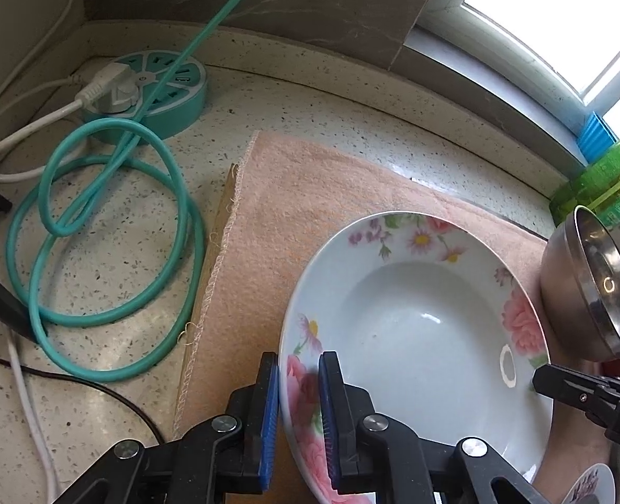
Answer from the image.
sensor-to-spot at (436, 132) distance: 0.352 meters.
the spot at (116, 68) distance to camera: 0.174 meters.
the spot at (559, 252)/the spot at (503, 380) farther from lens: The spot at (559, 252).
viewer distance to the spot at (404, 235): 0.171 meters.
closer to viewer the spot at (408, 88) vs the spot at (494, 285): The spot at (494, 285).
